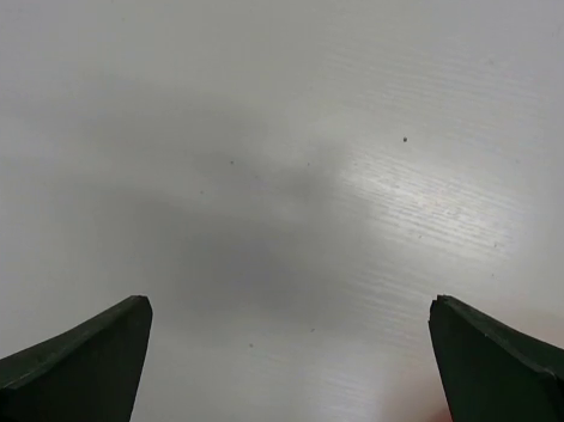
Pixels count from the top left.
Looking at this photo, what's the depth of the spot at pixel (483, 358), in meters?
0.104 m
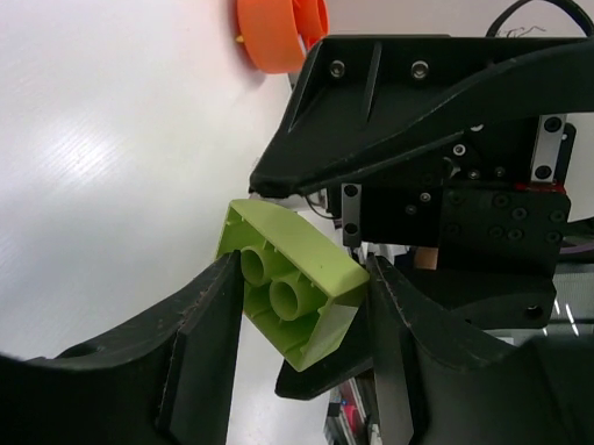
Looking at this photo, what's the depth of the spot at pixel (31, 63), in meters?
0.329 m
